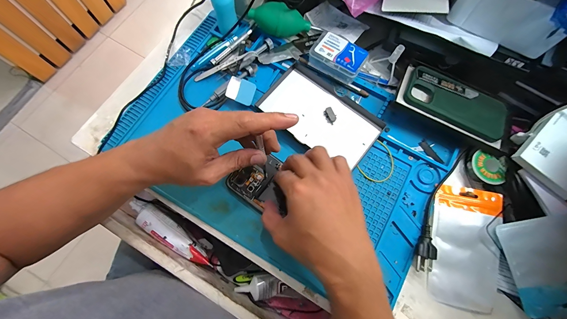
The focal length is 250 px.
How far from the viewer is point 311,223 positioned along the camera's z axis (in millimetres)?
242

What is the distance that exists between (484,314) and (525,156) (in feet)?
0.70

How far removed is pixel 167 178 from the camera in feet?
0.90

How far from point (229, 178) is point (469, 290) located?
0.36 metres

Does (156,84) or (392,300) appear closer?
(392,300)

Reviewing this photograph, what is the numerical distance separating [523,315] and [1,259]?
2.081 ft

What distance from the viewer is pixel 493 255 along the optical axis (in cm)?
33.7

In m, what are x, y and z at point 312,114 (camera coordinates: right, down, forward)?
(0.045, -0.070, 0.396)

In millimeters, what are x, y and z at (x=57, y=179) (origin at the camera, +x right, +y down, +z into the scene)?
(-255, 23, 286)

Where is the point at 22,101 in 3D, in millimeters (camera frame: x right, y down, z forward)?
(-1302, -288, 1262)

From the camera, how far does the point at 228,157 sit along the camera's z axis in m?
0.29

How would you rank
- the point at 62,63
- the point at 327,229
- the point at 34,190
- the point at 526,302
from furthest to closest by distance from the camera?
1. the point at 62,63
2. the point at 526,302
3. the point at 34,190
4. the point at 327,229

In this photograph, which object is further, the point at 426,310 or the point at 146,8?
the point at 146,8

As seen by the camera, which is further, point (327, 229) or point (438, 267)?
point (438, 267)

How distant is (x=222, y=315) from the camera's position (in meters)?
0.33

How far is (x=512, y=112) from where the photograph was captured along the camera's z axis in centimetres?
38.8

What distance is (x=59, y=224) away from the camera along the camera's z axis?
0.28m

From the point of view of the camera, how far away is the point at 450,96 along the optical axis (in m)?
0.38

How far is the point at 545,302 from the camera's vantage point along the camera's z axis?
0.32m

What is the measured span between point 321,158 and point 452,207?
0.725 ft

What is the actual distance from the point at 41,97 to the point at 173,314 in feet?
5.01

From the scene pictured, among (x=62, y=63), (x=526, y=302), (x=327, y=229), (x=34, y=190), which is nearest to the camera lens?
(x=327, y=229)

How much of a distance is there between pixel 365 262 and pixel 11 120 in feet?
5.70
